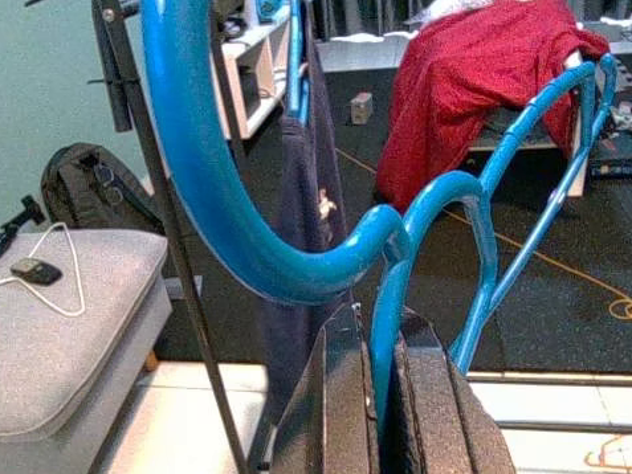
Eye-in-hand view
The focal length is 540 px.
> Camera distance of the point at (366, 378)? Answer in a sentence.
The distance from the camera to the point at (366, 378) is 7.7 centimetres.
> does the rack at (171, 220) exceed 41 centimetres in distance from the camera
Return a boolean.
true
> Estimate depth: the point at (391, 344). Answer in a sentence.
The camera is separated from the point at (391, 344) by 8.4 centimetres.
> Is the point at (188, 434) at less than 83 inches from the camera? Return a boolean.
true
